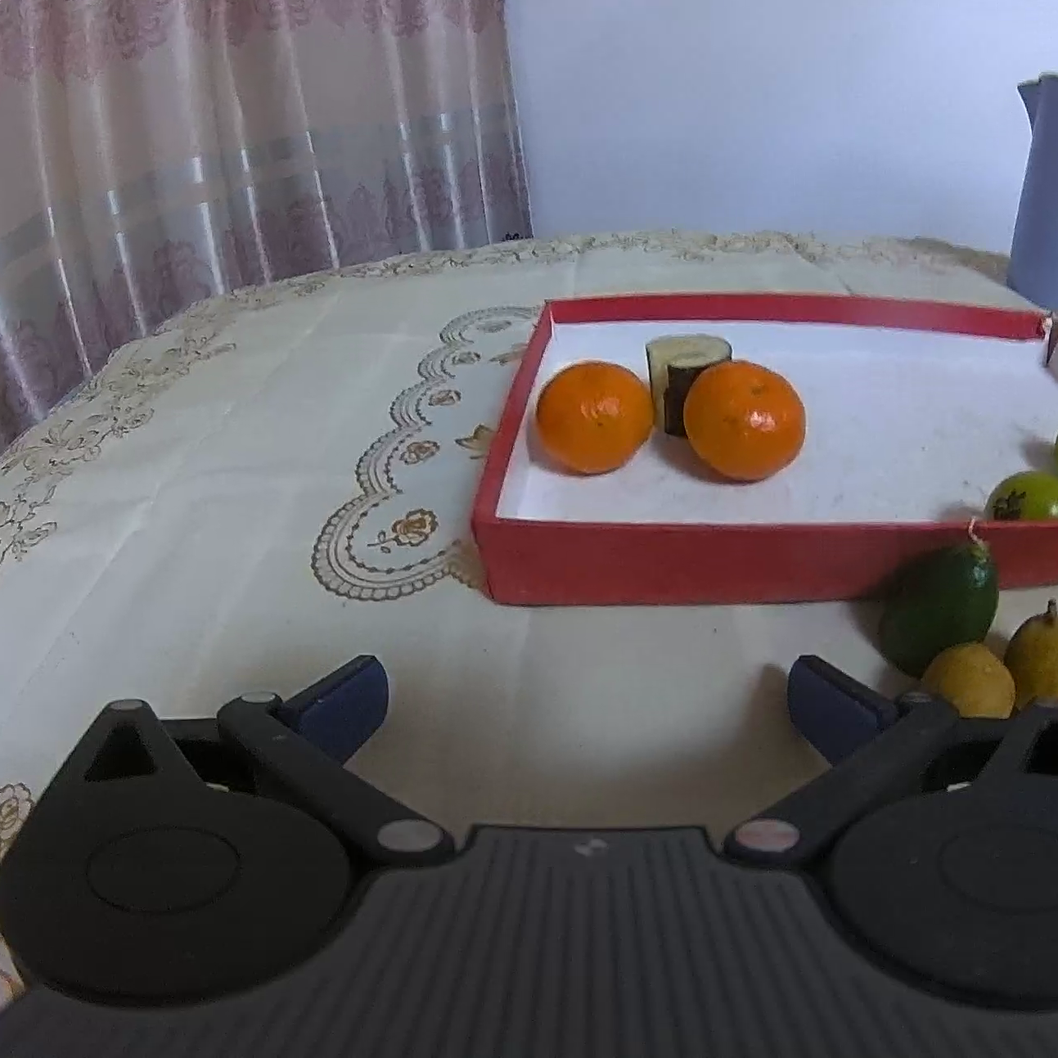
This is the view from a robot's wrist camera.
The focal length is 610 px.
### If the dark green fruit at column 940, row 605 were nudged slightly rightward in the image, would it get farther sideways from the orange at column 745, row 420?
[A] no
[B] yes
[B] yes

### To touch the dark green fruit at column 940, row 605 and then the orange at column 745, row 420, should the gripper travel to the right or left?
[A] right
[B] left
[B] left

